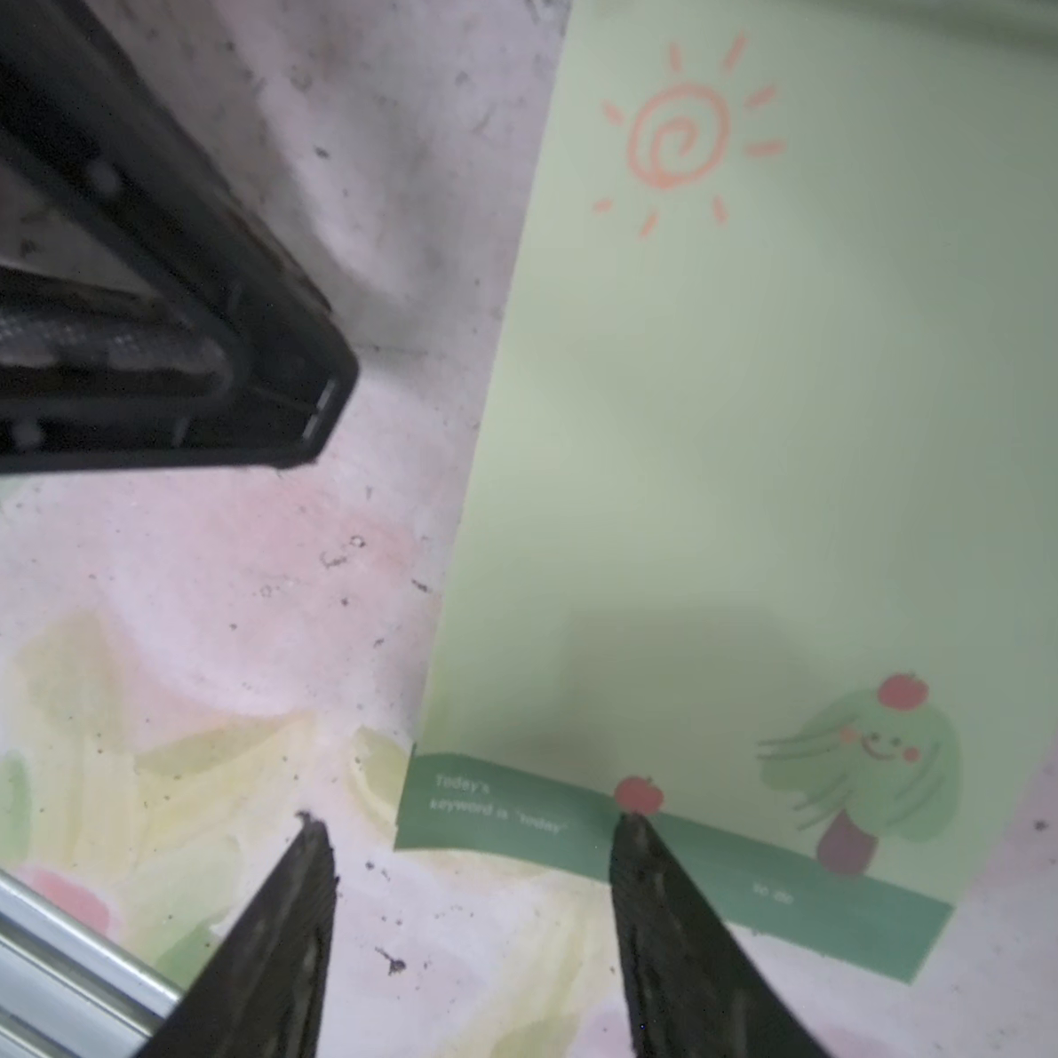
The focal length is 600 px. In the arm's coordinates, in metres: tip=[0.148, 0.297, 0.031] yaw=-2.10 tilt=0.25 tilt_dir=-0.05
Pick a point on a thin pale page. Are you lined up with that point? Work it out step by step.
Thin pale page: at (921, 278)
Spot straight below the gripper: (476, 809)
Offset right in the image ~ 0.056 m
Offset up in the image ~ 0.081 m
Image right, in the arm's axes = (cos(yaw), sin(yaw)) = (cos(-2.10), sin(-2.10)) = (-0.505, -0.863)
Image up, in the arm's axes = (-sin(yaw), cos(yaw)) = (0.863, -0.505)
Move = offset right * image right + offset up * image up = 0.056 * (-0.505, -0.863) + 0.081 * (0.863, -0.505) = (0.042, -0.089) m
Target = tip + move = (0.148, 0.297) + (0.042, -0.089) = (0.190, 0.208) m
Length of the move = sqrt(0.042**2 + (-0.089)**2) = 0.098 m
Lined up (within 0.02 m)? 0.098 >= 0.02, so no
